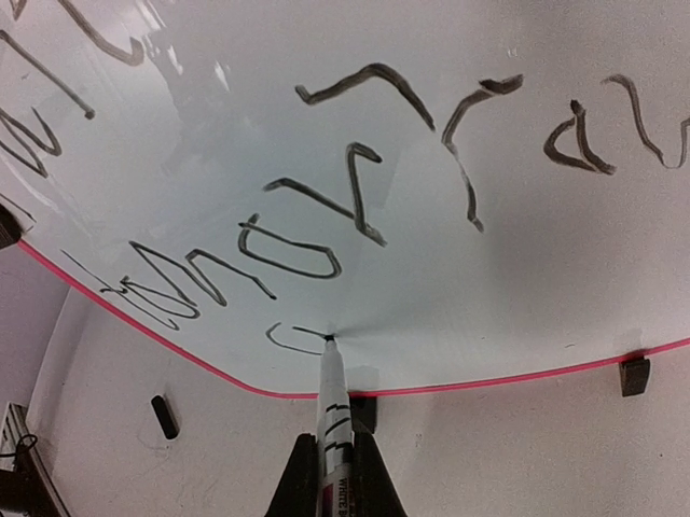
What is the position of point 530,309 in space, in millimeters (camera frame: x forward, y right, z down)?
(114, 66, 17)

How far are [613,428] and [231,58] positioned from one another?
22.4 cm

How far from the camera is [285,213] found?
0.090 metres

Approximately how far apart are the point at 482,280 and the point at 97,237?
0.405 feet

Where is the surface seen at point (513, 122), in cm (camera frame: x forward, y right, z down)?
(6.1, 3.3, -2.6)

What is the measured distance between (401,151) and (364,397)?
0.551ft

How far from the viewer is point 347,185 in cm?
8.1

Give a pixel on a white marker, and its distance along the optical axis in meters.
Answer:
(332, 415), 0.098 meters

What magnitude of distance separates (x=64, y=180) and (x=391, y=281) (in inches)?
4.01

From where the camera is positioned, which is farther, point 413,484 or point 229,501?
point 229,501

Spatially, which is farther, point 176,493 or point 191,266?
point 176,493

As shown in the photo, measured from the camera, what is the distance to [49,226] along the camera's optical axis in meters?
0.105

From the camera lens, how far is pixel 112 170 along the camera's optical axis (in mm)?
82

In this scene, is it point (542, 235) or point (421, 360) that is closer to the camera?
point (542, 235)

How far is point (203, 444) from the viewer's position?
26.1cm

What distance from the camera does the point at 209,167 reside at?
0.080m

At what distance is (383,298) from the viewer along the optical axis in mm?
117

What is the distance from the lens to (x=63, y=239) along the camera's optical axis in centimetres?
11.0
